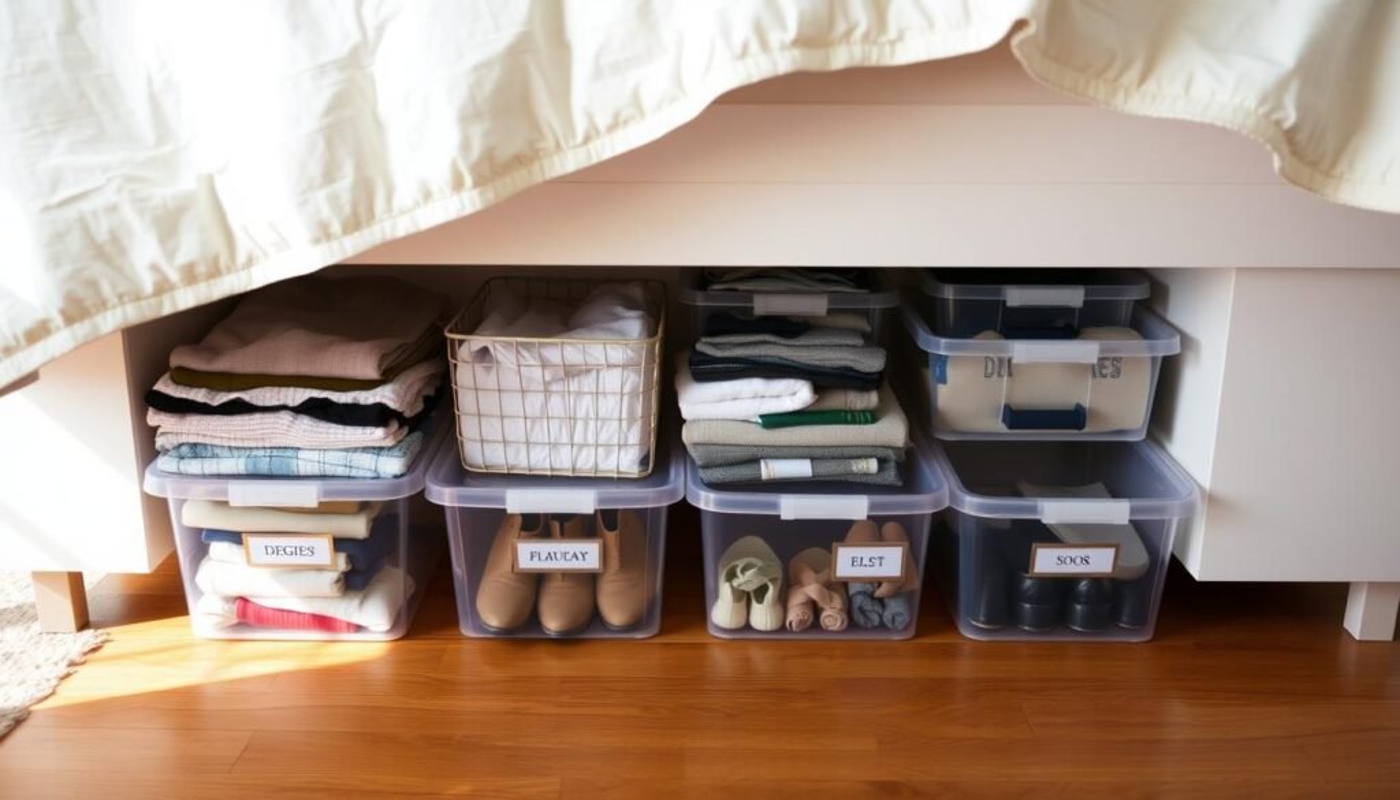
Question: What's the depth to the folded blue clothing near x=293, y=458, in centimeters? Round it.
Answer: Approximately 217 cm

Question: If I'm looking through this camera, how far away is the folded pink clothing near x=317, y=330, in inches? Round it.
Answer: Approximately 90 in

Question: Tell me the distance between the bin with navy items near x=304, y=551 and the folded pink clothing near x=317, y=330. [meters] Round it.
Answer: Approximately 0.28 m

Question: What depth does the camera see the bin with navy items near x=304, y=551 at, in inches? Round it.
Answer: Approximately 86 in

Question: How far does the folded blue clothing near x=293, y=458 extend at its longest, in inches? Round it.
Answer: Approximately 12 in

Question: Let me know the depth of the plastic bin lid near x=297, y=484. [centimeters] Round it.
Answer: Approximately 217 cm

